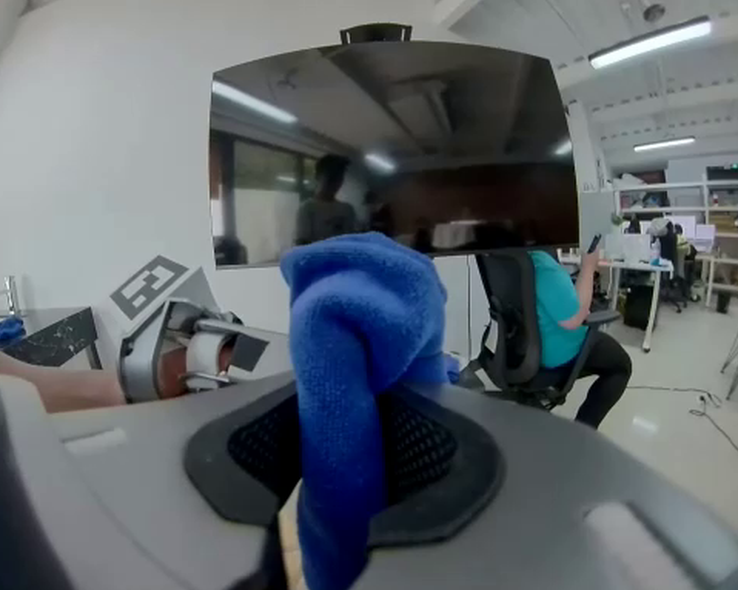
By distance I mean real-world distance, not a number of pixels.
the point at [211, 190] ↔ the point at [535, 325] distance: 51.0 inches.
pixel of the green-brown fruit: No green-brown fruit in view.
d(the point at [144, 321], the point at [504, 224]): 30.9 inches.
pixel of the blue cloth: [356, 335]
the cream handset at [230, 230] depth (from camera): Cream handset not found.
